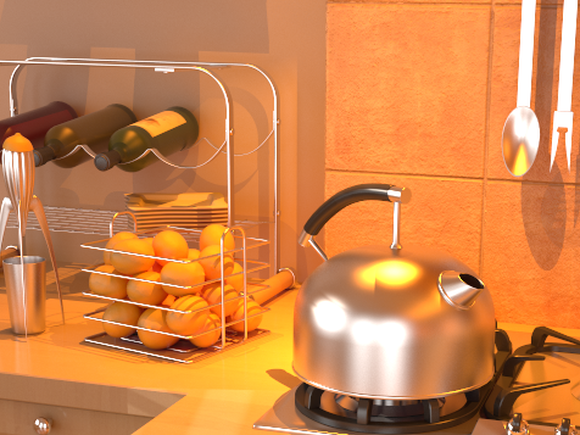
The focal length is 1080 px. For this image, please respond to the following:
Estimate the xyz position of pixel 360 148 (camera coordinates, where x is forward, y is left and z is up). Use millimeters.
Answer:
(1694, -110, 108)

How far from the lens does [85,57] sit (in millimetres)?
2003

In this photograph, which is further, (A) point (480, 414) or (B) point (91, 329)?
(B) point (91, 329)

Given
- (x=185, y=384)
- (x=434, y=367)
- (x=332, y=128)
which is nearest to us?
(x=434, y=367)

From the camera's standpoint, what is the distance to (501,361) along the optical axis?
4.61 ft

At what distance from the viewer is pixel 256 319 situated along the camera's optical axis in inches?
61.7

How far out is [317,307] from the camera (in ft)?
3.96

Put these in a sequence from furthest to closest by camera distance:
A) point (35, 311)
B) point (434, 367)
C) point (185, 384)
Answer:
point (35, 311) > point (185, 384) > point (434, 367)

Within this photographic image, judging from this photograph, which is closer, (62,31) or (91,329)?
(91,329)

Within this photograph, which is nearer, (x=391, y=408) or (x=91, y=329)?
(x=391, y=408)

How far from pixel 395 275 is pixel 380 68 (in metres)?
0.56

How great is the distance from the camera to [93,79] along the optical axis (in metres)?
2.01

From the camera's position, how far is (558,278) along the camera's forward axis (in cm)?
162

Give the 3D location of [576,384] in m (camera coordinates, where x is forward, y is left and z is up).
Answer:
(1.31, -0.36, -0.21)

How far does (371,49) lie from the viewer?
1.66m

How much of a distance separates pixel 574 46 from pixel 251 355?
0.63 m

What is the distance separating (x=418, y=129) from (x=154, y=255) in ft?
1.48

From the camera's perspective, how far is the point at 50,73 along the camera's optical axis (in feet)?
6.67

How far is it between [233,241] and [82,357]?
27 centimetres

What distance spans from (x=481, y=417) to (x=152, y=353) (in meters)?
0.49

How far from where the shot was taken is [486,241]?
64.8 inches

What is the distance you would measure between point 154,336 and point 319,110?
566mm

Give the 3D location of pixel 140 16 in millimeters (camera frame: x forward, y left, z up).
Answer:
(1952, 258, 349)
